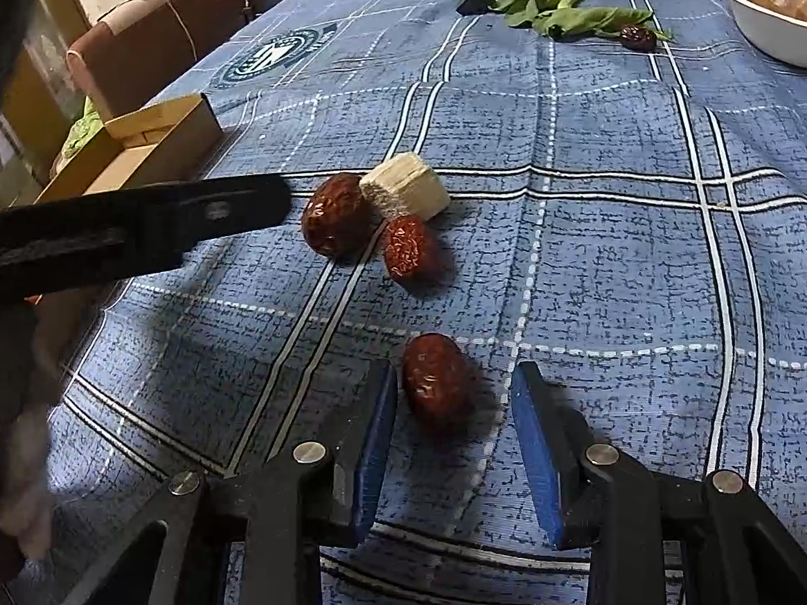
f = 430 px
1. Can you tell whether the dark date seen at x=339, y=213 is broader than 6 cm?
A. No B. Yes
A. No
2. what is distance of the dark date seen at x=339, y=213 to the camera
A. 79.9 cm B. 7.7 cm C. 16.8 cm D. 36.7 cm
C. 16.8 cm
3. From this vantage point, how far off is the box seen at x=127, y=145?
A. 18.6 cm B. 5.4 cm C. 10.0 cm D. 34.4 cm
D. 34.4 cm
